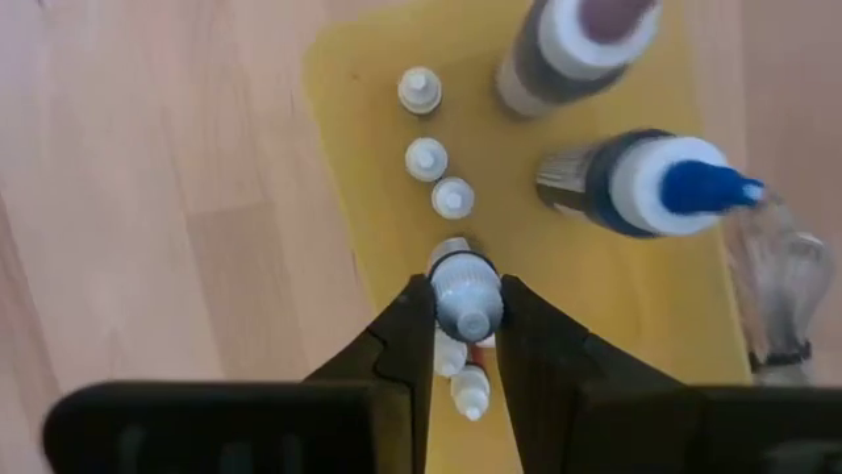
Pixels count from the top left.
**If the blue-topped bottle at (650, 182) were nudged slightly to the left in the image, would the gap between it and the white-topped bottle at (469, 382) in the photo shrink?**
yes

**To make the centring error on the blue-topped bottle at (650, 182) worse, should the camera be rotated left or right?**
left

**A rangefinder aimed at the blue-topped bottle at (650, 182) accidentally measured the white-topped bottle at (469, 382) instead. Is the resulting reading for the blue-topped bottle at (650, 182) too high or too low?**
too high

**Pulling the yellow tray at (645, 290) to centre it in the picture: is the leading edge its left or right side?**
left

**To slide the yellow tray at (645, 290) to the nearest side edge of the photo, which way should it move, right or left?**
right

**Which side of the photo, top or bottom, should a crop start from so that the white-topped bottle at (469, 382) disappears before the blue-topped bottle at (650, 182)?**
bottom

